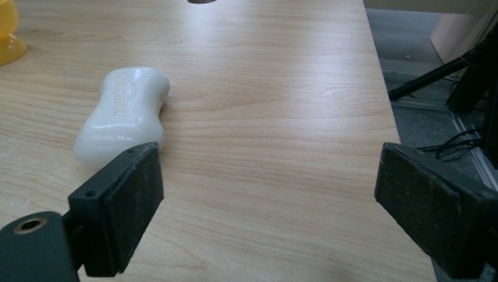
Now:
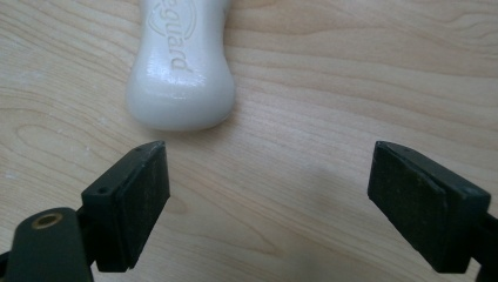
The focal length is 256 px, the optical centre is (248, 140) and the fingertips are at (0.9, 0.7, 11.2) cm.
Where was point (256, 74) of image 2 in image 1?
[186, 134]
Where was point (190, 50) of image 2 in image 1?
[129, 106]
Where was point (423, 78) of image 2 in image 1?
[311, 122]
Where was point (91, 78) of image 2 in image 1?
[50, 151]
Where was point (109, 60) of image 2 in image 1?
[70, 139]
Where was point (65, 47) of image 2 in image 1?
[35, 135]
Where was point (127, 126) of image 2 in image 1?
[71, 179]
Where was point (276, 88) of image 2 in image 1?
[202, 140]
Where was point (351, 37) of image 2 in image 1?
[255, 107]
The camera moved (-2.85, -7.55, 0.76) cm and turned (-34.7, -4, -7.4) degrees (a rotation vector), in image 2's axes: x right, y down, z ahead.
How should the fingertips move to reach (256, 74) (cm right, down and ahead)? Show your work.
Match in image 1: (186, 134)
Lens distortion: small
With the camera's turn undone = (186, 134) rotated by (34.7, 4, 7.4) degrees = (206, -54)
Shift in y = -54 - 74 = -128 px
Pixels from centre = -54 - 140 = -194 px
Depth = (focal length * move down - pixels from centre * move ahead) / shift = (256 * (-7.55) - (-194) * 0.76) / (-128) = (-1932.8 - (-147.44)) / (-128) = -1785.36 / (-128) = 13.9 cm
Right of the camera = (x - centre x) * depth / focal length = (256 - 248) * 13.9 / 256 = 0.4 cm
Down from the camera = (y - centre y) * depth / focal length = (74 - 140) * 13.9 / 256 = -3.6 cm
Offset = (right, down, depth) - fingertips = (0.4, -3.6, 13.9) - (0.9, 0.7, 11.2) = (-0.5, -4.3, 2.7) cm
Between the fingers? no
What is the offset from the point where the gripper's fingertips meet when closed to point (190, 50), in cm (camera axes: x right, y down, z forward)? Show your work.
Match in image 1: (129, 106)
Lens distortion: small
With the camera's turn undone = (129, 106) rotated by (34.7, 4, 7.4) degrees = (132, -109)
Shift in y = -109 - 50 = -159 px
Pixels from centre = -109 - 140 = -249 px
Depth = (focal length * move down - pixels from centre * move ahead) / shift = (256 * (-7.55) - (-249) * 0.76) / (-159) = (-1932.8 - (-189.24)) / (-159) = -1743.56 / (-159) = 11.0 cm
Right of the camera = (x - centre x) * depth / focal length = (190 - 248) * 11.0 / 256 = -2.5 cm
Down from the camera = (y - centre y) * depth / focal length = (50 - 140) * 11.0 / 256 = -3.9 cm
Offset = (right, down, depth) - fingertips = (-2.5, -3.9, 11.0) - (0.9, 0.7, 11.2) = (-3.4, -4.6, -0.2) cm
Between the fingers? no
